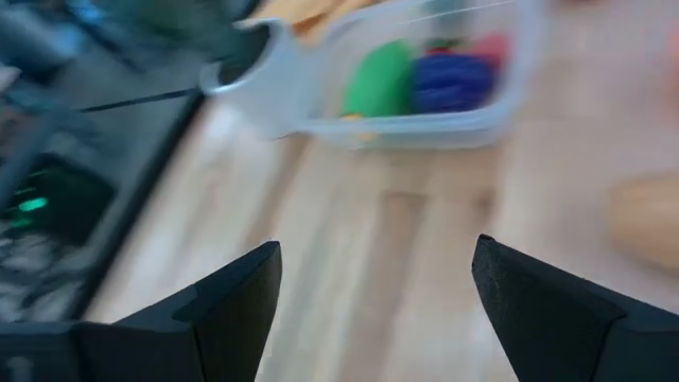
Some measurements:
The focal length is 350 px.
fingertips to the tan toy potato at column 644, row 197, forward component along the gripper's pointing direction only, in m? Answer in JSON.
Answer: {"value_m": 0.044}
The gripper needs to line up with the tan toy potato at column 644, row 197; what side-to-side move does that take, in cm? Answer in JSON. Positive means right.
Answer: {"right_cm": 12.3}
